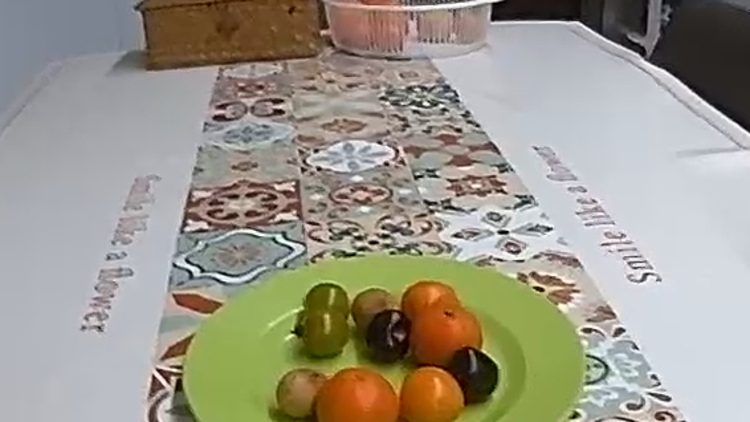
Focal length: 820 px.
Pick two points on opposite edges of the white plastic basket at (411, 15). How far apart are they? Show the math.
True size ≈ 23.7 cm
Edge pixels: (325, 17), (492, 17)
Apparent size = 492 − 325 = 167 px
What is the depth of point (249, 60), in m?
1.131
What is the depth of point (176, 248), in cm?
62.3
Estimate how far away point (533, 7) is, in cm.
248.8
